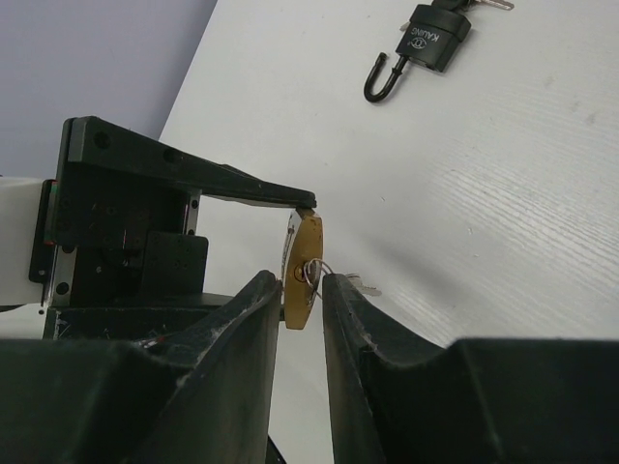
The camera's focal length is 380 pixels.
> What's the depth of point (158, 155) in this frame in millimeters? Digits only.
190
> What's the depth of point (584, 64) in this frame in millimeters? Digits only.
290
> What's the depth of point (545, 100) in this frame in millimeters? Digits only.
304
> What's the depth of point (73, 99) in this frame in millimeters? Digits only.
641
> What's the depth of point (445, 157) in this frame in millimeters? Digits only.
352
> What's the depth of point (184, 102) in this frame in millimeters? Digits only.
693
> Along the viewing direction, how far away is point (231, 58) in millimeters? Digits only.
613
